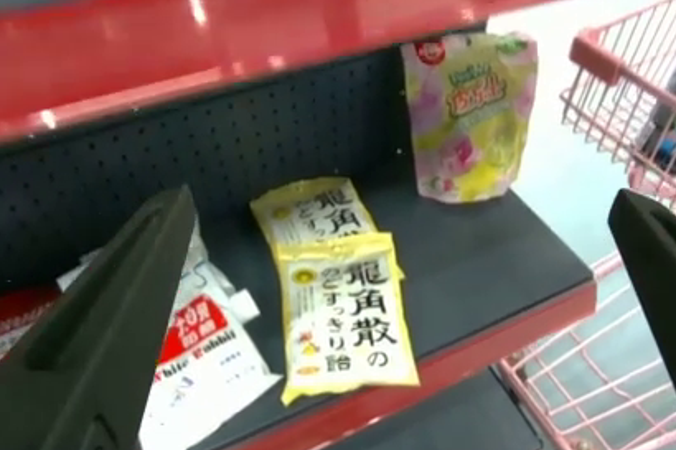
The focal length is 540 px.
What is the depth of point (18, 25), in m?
0.188
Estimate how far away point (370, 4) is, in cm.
23.2
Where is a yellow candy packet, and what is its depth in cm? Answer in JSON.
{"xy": [350, 351], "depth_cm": 53.0}
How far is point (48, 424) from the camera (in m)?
0.070
